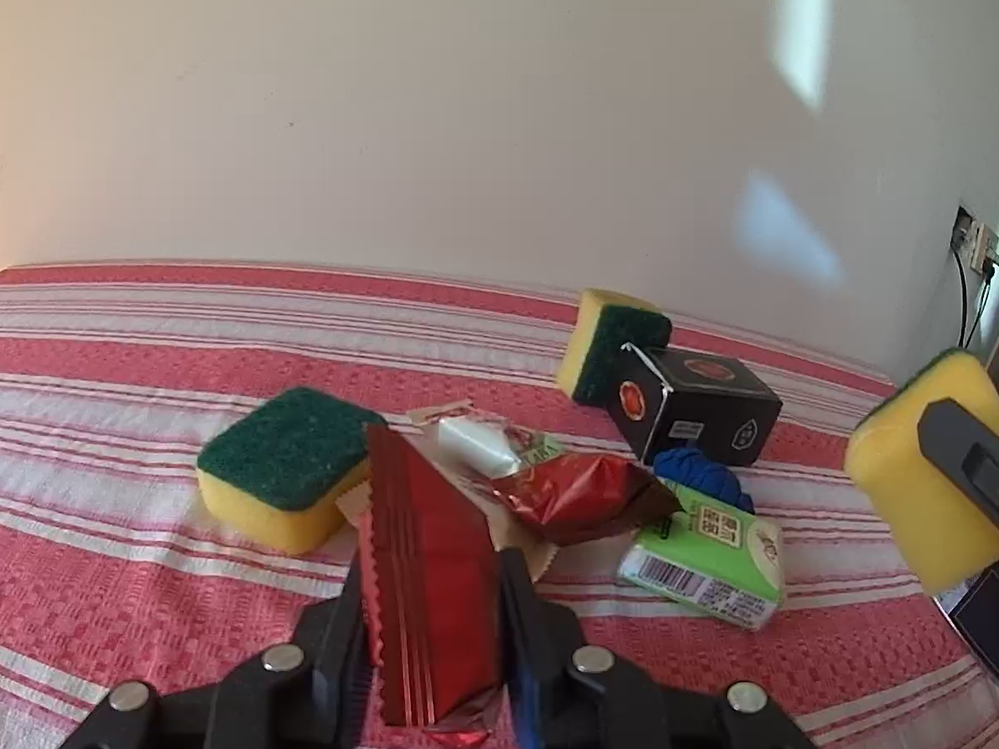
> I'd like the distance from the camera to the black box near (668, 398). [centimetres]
23.0 centimetres
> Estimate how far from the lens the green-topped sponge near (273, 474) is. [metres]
0.168 metres
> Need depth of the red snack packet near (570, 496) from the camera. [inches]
6.4 inches
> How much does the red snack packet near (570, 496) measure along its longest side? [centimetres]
4.8 centimetres
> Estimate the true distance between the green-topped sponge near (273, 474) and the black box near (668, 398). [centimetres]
18.1 centimetres
